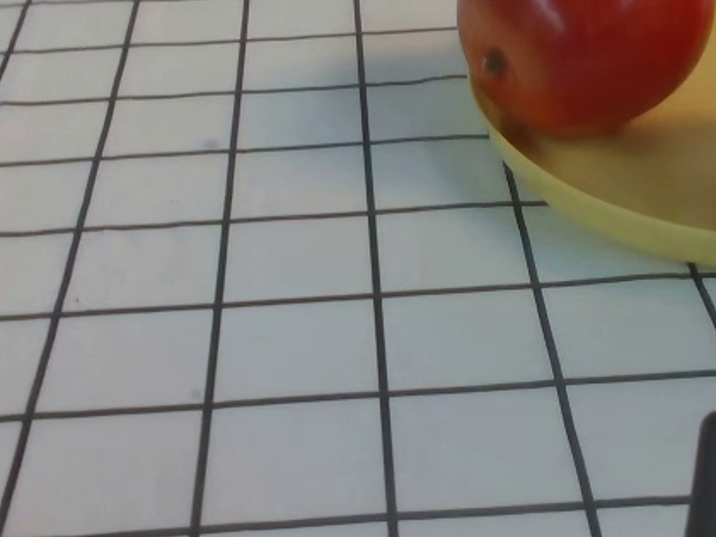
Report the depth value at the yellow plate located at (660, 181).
Roughly 0.337 m from the viewpoint.
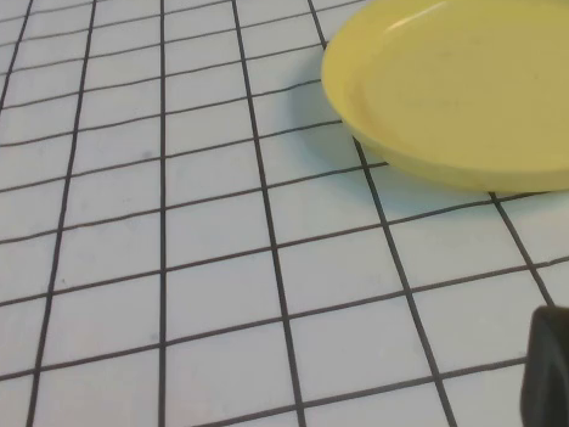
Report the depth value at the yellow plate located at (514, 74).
Roughly 0.366 m from the viewpoint.
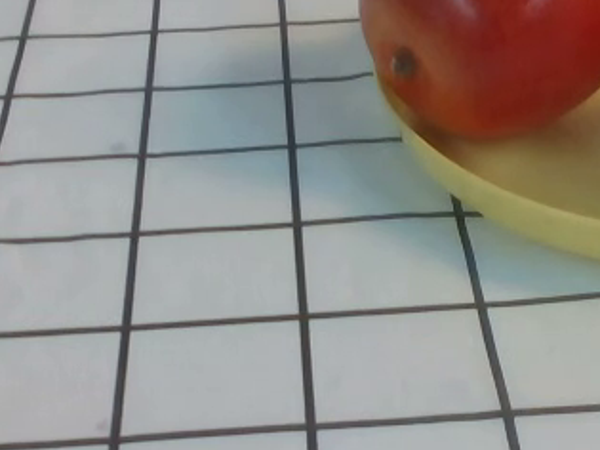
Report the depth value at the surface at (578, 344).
Roughly 0.295 m from the viewpoint.
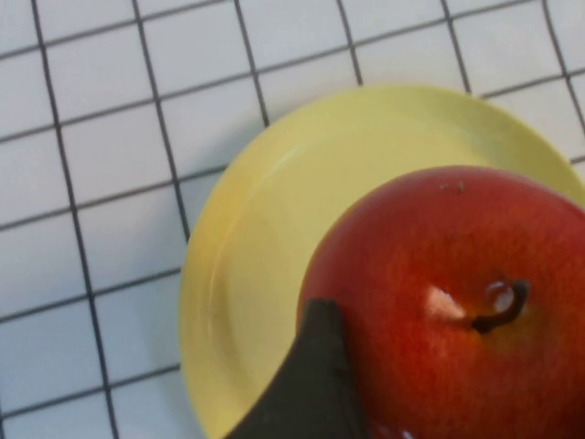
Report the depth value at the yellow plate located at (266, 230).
Roughly 0.257 m from the viewpoint.
